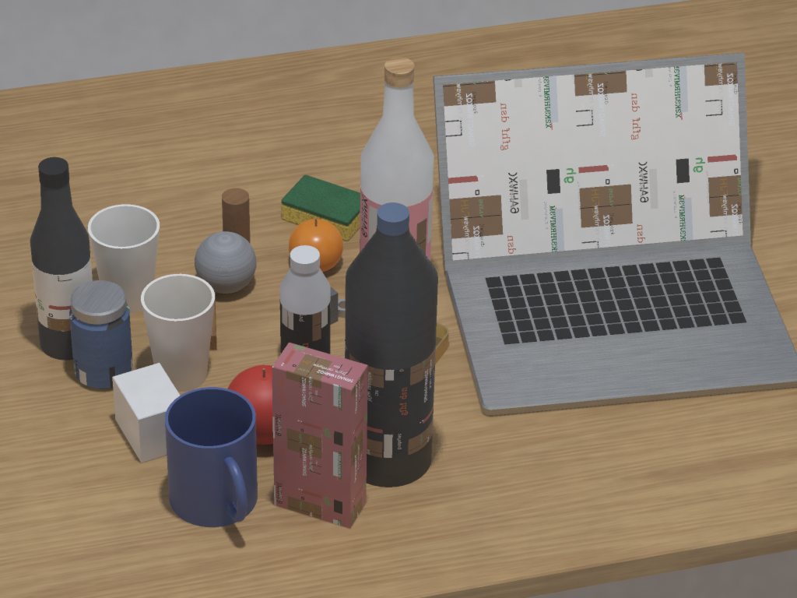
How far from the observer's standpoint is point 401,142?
258.2 cm

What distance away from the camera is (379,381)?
2.42 metres

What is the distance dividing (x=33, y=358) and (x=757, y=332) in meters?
0.77

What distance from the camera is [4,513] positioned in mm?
2473

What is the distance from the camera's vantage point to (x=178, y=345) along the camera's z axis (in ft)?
8.41

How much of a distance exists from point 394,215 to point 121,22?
2.17 m

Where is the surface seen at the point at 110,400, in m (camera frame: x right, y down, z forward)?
(-0.296, 0.104, 2.602)

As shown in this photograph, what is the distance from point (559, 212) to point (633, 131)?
0.12 meters

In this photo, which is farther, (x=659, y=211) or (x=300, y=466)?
(x=659, y=211)

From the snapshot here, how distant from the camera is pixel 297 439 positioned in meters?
2.42

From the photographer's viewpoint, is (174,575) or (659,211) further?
(659,211)

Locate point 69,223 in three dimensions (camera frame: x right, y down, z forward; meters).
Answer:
(-0.332, -0.076, 2.554)

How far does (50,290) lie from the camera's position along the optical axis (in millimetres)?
2591

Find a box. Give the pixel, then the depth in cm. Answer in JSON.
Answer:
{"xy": [320, 434], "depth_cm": 240.2}

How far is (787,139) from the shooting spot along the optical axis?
2.98 metres

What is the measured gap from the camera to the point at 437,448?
8.383 feet

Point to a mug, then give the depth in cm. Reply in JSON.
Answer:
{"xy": [212, 456], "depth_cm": 240.3}

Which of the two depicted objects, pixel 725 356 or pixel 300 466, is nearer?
pixel 300 466

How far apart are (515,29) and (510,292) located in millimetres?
531
